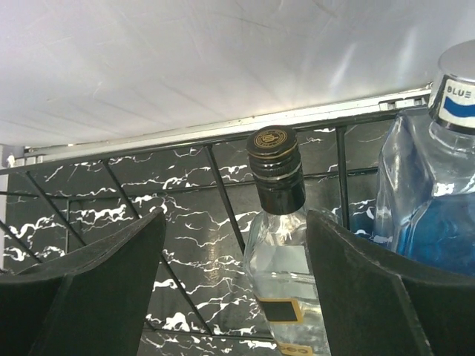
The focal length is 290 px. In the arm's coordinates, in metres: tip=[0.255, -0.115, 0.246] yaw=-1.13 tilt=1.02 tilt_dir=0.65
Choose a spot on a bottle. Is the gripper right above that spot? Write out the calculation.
Bottle: at (424, 220)
Where the gripper would land: (259, 219)
Error right in the image ~ 0.084 m
Error up in the image ~ -0.001 m
Image right, in the arm's axes = (cos(yaw), sin(yaw)) = (cos(-1.13), sin(-1.13)) = (0.427, -0.904)
Image up, in the arm's axes = (-sin(yaw), cos(yaw)) = (0.904, 0.427)
Move = error right * image right + error up * image up = 0.084 * (0.427, -0.904) + (-0.001) * (0.904, 0.427) = (0.035, -0.076) m
New position = tip + move = (0.255, -0.115) + (0.035, -0.076) = (0.290, -0.191) m
Length of the move = sqrt(0.035**2 + (-0.076)**2) = 0.084 m
Lined up (within 0.02 m)? 0.084 >= 0.02, so no
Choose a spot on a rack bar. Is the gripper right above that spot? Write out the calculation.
Rack bar: at (79, 240)
Where the gripper would land: (259, 219)
Error right in the image ~ -0.342 m
Error up in the image ~ -0.036 m
Image right, in the arm's axes = (cos(yaw), sin(yaw)) = (cos(-1.13), sin(-1.13)) = (0.427, -0.904)
Image up, in the arm's axes = (-sin(yaw), cos(yaw)) = (0.904, 0.427)
Move = error right * image right + error up * image up = -0.342 * (0.427, -0.904) + (-0.036) * (0.904, 0.427) = (-0.179, 0.294) m
New position = tip + move = (0.255, -0.115) + (-0.179, 0.294) = (0.076, 0.179) m
Length of the move = sqrt((-0.179)**2 + 0.294**2) = 0.344 m
Lined up (within 0.02 m)? 0.344 >= 0.02, so no
